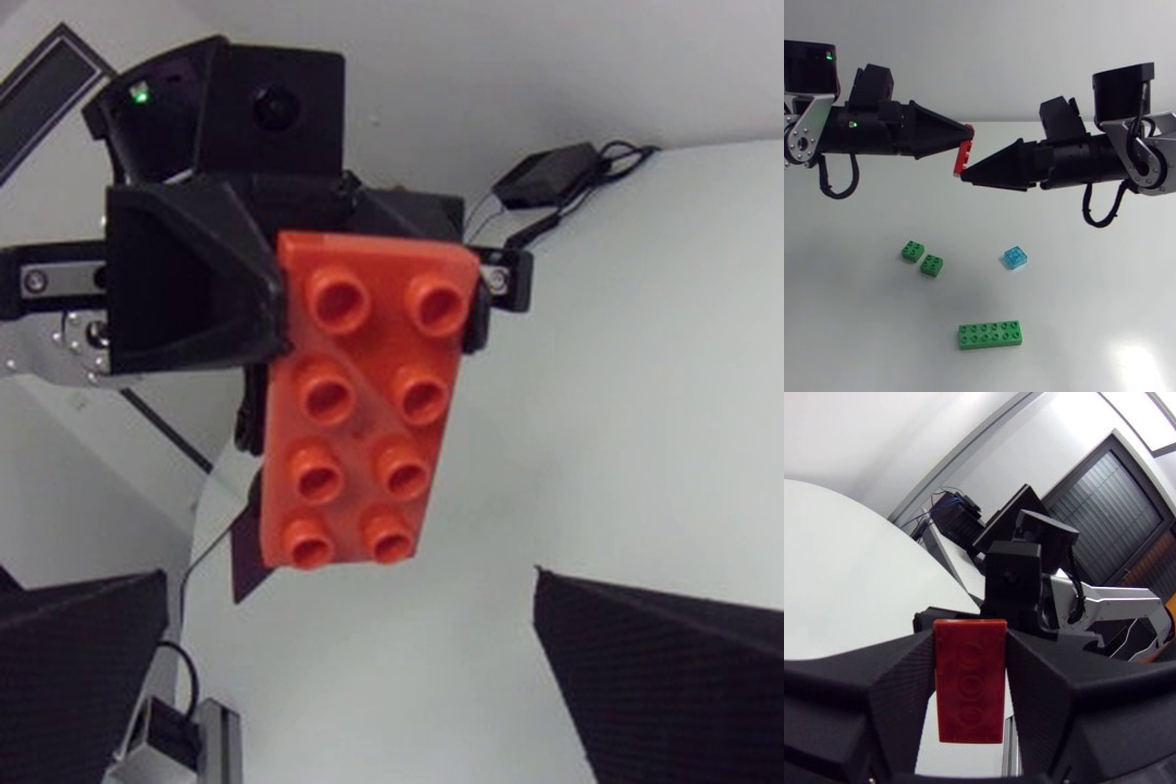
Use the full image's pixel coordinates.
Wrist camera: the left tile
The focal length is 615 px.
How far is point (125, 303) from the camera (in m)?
0.145
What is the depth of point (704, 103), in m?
0.623
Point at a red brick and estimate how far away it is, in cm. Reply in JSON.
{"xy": [370, 407], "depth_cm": 10.5}
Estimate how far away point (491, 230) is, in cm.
110.4
